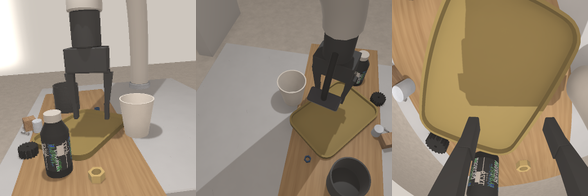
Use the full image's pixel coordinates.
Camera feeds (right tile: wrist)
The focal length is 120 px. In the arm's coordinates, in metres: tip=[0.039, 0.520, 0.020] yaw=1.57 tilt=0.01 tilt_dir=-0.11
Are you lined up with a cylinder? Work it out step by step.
Cylinder: pixel (403, 90)
Where the gripper would land: (509, 101)
Error right in the image ≈ -0.140 m
Error up in the image ≈ 0.025 m
Image right, in the arm's axes = (cos(yaw), sin(yaw)) = (cos(1.57), sin(1.57)) = (0.001, 1.000)
Image up, in the arm's axes = (-sin(yaw), cos(yaw)) = (-1.000, 0.001)
Move = error right × image right + error up × image up = -0.140 × (0.001, 1.000) + 0.025 × (-1.000, 0.001) = (-0.025, -0.140) m
New position = tip + move = (0.039, 0.520) + (-0.025, -0.140) = (0.014, 0.380) m
Distance to move = √((-0.025)² + (-0.140)²) = 0.142 m
Lined up (within 0.02 m)? 0.142 ≥ 0.02, so no
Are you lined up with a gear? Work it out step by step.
Gear: pixel (437, 143)
Where the gripper would land: (509, 101)
Error right in the image ≈ -0.119 m
Error up in the image ≈ -0.076 m
Image right, in the arm's axes = (cos(yaw), sin(yaw)) = (cos(1.57), sin(1.57)) = (0.001, 1.000)
Image up, in the arm's axes = (-sin(yaw), cos(yaw)) = (-1.000, 0.001)
Move = error right × image right + error up × image up = -0.119 × (0.001, 1.000) + (-0.076) × (-1.000, 0.001) = (0.076, -0.119) m
New position = tip + move = (0.039, 0.520) + (0.076, -0.119) = (0.115, 0.401) m
Distance to move = √(0.076² + (-0.119)²) = 0.141 m
Lined up (within 0.02 m)? 0.141 ≥ 0.02, so no
